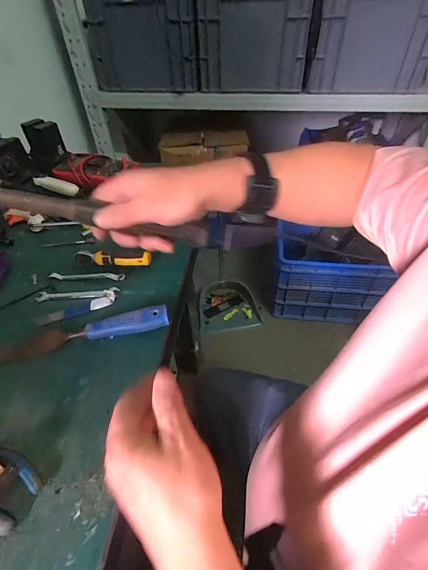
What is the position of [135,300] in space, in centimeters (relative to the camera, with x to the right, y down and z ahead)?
(-11.3, 2.2, 45.1)

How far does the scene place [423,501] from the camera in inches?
7.67

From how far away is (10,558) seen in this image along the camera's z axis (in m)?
0.261

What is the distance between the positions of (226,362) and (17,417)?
986 millimetres

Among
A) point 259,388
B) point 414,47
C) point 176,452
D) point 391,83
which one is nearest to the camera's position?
point 176,452

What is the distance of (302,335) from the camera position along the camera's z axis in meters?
1.339

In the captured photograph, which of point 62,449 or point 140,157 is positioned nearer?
point 62,449

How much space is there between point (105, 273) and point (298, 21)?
1172 mm

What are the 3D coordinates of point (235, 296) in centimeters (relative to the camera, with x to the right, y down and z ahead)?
(10.5, 5.8, 153.2)

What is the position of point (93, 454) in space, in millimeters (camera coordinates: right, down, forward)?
(-121, 169, 314)

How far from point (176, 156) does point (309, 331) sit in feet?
3.323

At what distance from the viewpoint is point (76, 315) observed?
440 mm

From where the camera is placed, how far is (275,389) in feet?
1.888

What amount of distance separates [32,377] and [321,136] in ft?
6.570

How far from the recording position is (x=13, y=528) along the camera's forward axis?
273 millimetres

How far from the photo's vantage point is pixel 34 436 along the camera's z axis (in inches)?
12.80

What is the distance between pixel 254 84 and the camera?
1.415 m

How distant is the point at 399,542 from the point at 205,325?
1.225m

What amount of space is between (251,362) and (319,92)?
114.2 centimetres

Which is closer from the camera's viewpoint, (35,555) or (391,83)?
(35,555)

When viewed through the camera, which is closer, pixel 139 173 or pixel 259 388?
pixel 139 173

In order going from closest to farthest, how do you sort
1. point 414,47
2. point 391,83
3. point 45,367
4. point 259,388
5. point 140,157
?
1. point 45,367
2. point 259,388
3. point 414,47
4. point 391,83
5. point 140,157

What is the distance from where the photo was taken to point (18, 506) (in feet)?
0.926
